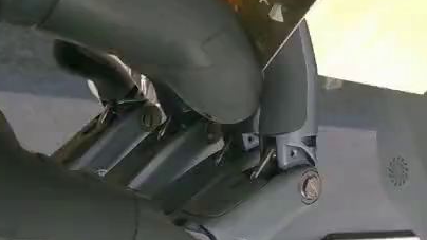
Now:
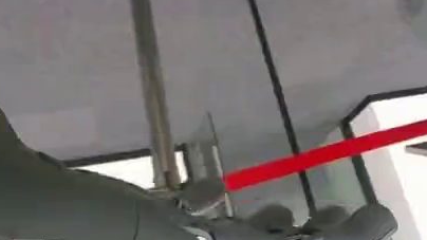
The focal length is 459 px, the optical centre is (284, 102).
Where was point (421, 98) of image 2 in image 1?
out of view
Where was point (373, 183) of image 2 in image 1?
out of view
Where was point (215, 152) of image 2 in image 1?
out of view
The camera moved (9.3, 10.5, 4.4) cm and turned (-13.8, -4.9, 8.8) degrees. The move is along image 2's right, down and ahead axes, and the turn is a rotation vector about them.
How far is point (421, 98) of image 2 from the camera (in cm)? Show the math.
Same point in image 1: out of view, so can't triangulate
Depth ≈ 363.6 cm
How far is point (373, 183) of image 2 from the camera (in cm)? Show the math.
Same point in image 1: out of view, so can't triangulate
Depth ≈ 365.1 cm
